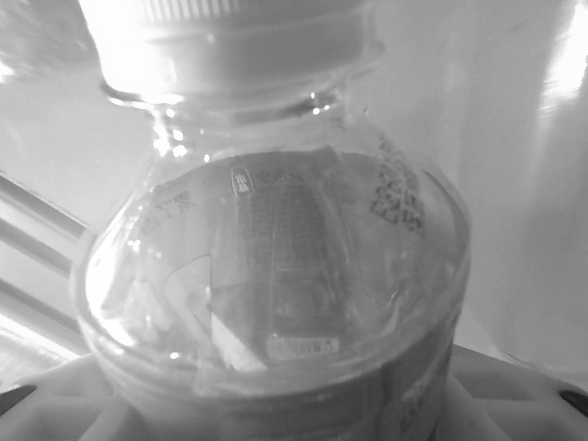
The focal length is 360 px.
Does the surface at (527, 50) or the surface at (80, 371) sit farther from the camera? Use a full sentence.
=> Of the surface at (527, 50) and the surface at (80, 371), the more remote from the camera is the surface at (527, 50).
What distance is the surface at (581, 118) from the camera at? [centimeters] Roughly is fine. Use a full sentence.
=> Seen from the camera, the surface at (581, 118) lies at a depth of 12 cm.
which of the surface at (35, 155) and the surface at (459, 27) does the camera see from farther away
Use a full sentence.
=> Ranking the surface at (35, 155) and the surface at (459, 27) by depth, the farther comes out as the surface at (35, 155).
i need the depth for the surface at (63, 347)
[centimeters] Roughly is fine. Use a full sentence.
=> In camera coordinates, the surface at (63, 347) has a depth of 17 cm.
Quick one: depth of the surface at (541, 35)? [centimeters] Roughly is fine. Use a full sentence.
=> The z-distance from the camera to the surface at (541, 35) is 11 cm.
